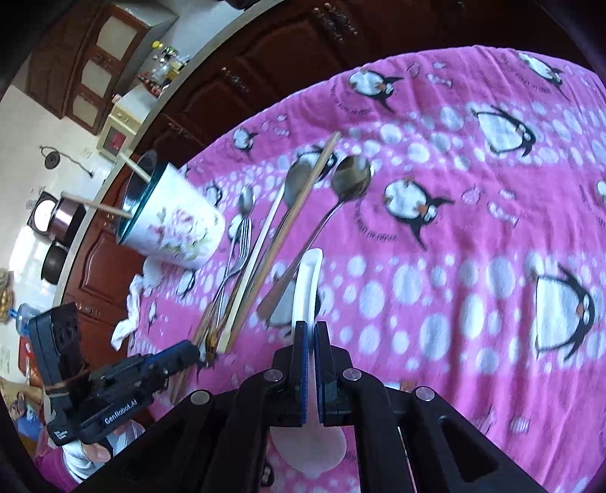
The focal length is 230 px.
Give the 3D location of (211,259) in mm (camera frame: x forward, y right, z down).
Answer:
(278, -118, -13)

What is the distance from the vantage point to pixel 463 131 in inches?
5.27

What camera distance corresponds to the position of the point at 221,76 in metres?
0.606

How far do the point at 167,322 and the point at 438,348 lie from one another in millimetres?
321

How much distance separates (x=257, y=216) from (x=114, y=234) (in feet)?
3.663

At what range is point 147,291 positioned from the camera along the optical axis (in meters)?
0.362

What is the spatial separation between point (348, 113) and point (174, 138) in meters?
1.097

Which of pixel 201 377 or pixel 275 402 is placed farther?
pixel 201 377

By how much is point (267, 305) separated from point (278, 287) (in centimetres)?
1.8

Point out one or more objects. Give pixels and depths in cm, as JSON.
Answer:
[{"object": "crumpled white tissue", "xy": [132, 303], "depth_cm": 35.0}, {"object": "white ceramic spoon", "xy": [309, 280], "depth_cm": 14.7}]

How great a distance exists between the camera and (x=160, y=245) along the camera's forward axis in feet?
0.753

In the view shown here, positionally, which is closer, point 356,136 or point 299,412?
point 299,412

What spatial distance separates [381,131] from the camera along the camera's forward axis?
18.3 cm

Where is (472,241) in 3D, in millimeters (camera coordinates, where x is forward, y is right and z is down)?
(114, 100, -17)

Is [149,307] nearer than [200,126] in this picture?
Yes

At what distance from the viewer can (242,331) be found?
0.194m

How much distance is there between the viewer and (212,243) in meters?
0.277

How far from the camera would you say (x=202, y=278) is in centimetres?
27.1
